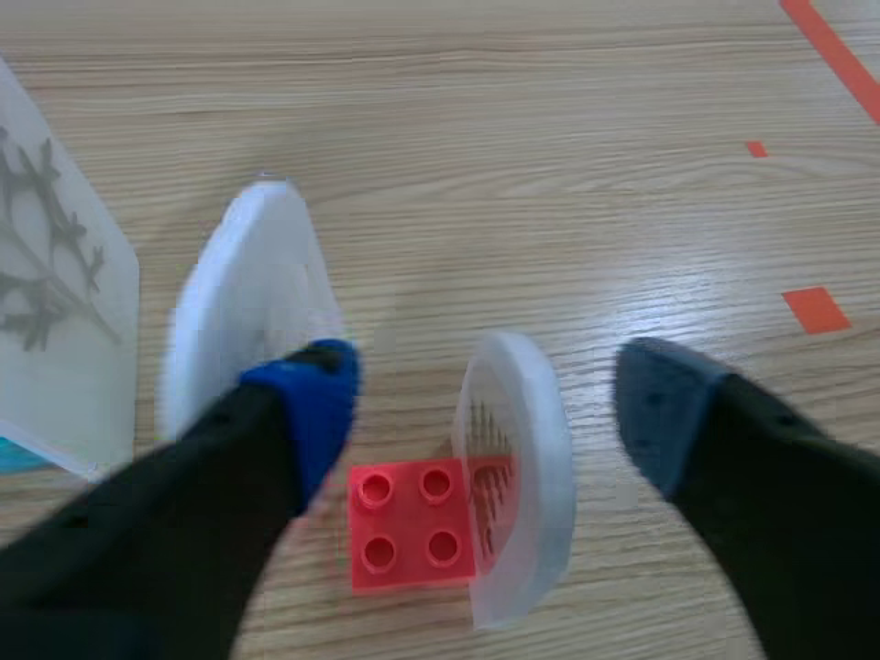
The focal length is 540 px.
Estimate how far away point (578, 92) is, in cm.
26.2
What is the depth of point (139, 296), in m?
0.189
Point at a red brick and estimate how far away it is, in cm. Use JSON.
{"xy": [404, 530], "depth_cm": 13.5}
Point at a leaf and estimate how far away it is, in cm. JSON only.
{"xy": [57, 296], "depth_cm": 13.2}
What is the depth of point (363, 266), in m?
0.202
